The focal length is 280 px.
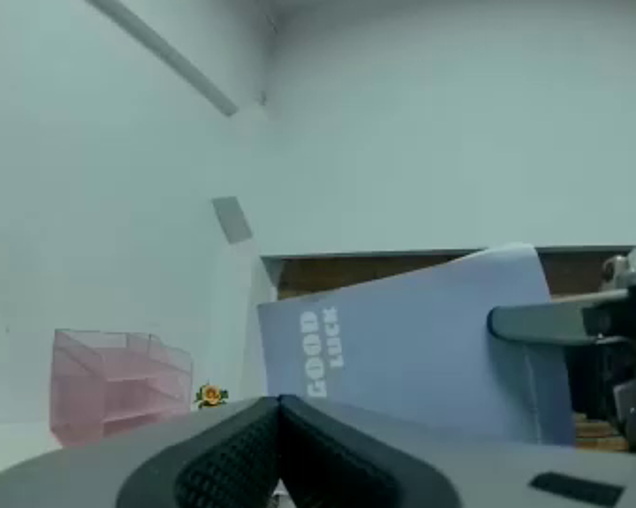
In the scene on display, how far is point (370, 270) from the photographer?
3.854 feet

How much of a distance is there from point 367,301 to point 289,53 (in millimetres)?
1759

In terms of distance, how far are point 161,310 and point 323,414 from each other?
994mm

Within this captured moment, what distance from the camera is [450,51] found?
3.658 ft

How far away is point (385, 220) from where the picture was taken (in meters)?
1.049

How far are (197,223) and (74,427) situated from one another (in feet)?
2.754

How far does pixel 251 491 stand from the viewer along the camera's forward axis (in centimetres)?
7.8

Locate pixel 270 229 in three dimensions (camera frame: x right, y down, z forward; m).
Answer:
(-0.204, -0.109, 1.224)

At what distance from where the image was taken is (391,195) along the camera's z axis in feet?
3.482

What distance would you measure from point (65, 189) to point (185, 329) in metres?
0.652

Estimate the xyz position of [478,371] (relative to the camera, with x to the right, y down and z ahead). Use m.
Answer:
(0.123, 0.086, 0.195)

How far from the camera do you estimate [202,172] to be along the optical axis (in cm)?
112.6

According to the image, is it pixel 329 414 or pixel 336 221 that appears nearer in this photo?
pixel 329 414

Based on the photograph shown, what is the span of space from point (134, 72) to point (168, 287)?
80.8cm

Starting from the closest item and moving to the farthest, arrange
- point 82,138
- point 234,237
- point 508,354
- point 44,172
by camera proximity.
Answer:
point 508,354, point 44,172, point 82,138, point 234,237

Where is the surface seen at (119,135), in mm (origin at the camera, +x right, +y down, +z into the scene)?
(-641, -405, 769)

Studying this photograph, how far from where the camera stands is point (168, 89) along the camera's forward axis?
947 mm

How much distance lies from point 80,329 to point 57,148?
530 millimetres

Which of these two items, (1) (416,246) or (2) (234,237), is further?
(2) (234,237)

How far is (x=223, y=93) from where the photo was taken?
115.9 cm

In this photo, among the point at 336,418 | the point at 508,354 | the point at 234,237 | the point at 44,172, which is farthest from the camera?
the point at 234,237

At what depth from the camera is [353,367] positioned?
20.5 cm

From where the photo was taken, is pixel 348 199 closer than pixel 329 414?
No
